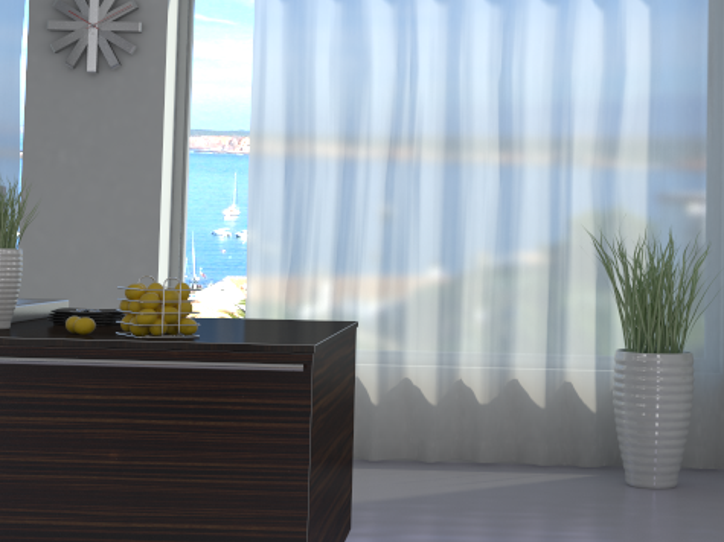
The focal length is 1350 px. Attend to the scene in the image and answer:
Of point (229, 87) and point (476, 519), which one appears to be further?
point (229, 87)

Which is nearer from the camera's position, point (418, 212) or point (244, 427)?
point (244, 427)

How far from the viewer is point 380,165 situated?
7.18m

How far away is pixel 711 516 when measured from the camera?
586cm

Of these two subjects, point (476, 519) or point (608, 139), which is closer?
point (476, 519)

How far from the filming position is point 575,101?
7145mm

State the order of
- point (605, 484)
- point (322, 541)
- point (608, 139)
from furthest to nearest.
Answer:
point (608, 139)
point (605, 484)
point (322, 541)

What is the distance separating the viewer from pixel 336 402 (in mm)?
4440

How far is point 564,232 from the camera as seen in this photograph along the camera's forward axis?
7.15 meters

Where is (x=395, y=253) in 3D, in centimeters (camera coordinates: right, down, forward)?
(18, -10, 722)

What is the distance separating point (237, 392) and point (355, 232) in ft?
11.4

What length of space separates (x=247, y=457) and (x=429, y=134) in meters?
3.63

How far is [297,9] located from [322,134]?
0.69 m

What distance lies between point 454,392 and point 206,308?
1.44m

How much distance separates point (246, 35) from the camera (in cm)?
748

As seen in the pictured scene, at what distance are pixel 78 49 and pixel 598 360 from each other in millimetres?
3198

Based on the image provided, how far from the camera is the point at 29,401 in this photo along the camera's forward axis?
153 inches

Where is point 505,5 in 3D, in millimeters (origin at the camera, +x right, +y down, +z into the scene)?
(765, -1422, 7120)

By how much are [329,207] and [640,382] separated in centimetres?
190

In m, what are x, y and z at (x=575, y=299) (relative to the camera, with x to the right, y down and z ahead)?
(1.13, 0.15, 7.15)

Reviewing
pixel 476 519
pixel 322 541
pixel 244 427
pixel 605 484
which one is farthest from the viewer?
pixel 605 484

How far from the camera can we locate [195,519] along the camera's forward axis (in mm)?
3851

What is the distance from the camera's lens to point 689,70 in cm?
707
